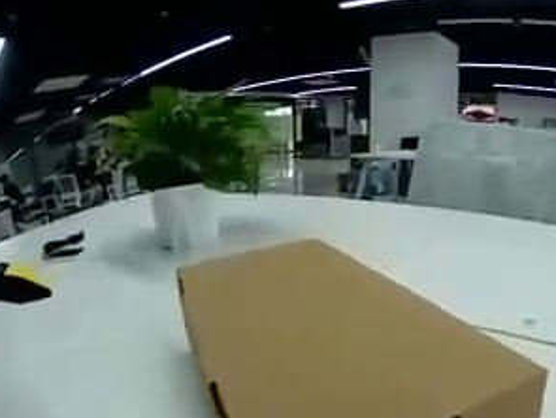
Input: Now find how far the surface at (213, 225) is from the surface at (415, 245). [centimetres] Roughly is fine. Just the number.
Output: 41
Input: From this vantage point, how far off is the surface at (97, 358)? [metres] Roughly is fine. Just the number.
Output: 0.40
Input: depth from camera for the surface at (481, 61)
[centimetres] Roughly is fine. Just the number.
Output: 465
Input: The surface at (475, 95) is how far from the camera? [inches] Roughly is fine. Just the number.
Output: 189
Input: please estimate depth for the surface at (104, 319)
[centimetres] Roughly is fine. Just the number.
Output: 51
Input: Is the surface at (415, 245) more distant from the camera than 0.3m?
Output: Yes
